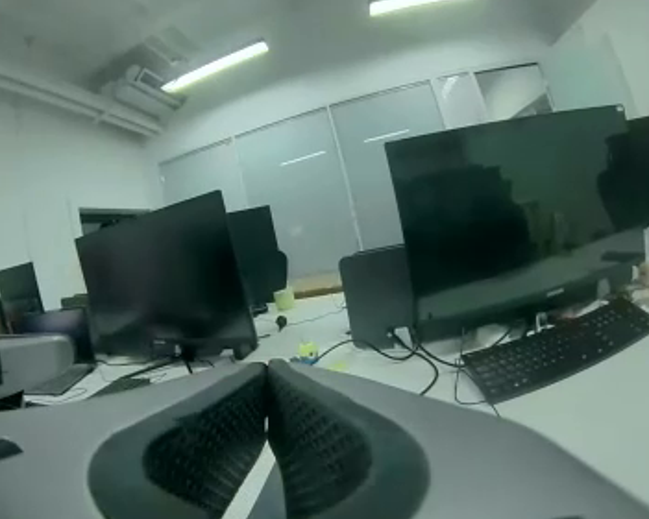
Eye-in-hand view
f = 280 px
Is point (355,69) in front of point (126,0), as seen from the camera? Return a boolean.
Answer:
false
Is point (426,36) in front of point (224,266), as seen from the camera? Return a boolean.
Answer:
false
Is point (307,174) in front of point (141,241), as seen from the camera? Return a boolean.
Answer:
false
